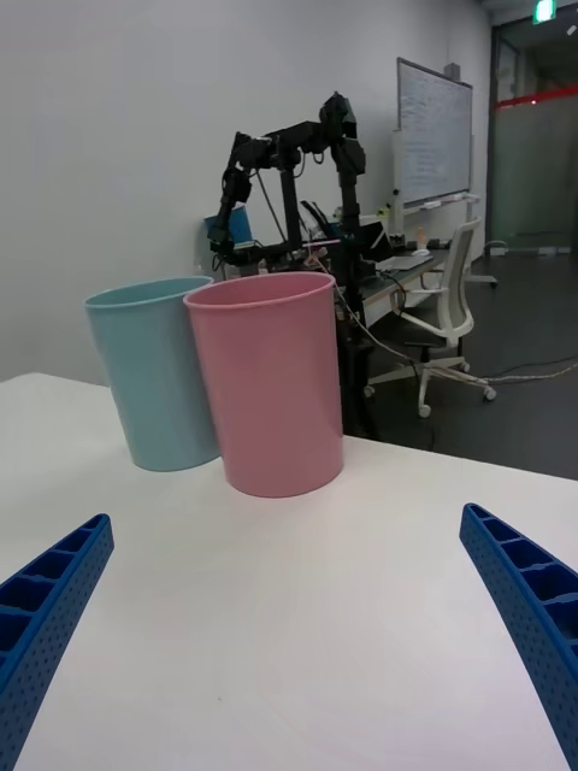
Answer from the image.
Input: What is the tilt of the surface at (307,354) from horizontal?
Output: About 87 deg.
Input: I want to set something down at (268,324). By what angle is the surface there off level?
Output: About 85 deg.
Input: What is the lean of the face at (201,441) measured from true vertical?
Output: About 2 deg.
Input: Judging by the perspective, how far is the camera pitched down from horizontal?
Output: About 21 deg.
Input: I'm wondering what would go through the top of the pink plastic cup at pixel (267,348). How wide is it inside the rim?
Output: About 6.2 inches.
